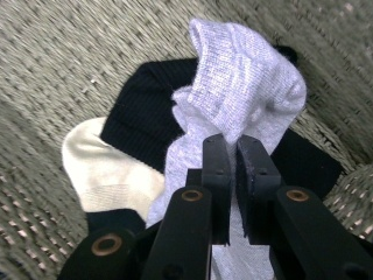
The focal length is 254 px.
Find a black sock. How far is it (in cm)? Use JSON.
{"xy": [140, 125], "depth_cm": 17.6}
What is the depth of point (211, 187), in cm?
7.9
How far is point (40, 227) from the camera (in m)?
0.195
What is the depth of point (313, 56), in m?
0.179
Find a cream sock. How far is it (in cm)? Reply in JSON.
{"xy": [103, 167], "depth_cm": 17.7}
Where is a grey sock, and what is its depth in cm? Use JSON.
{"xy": [240, 99], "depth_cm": 11.2}
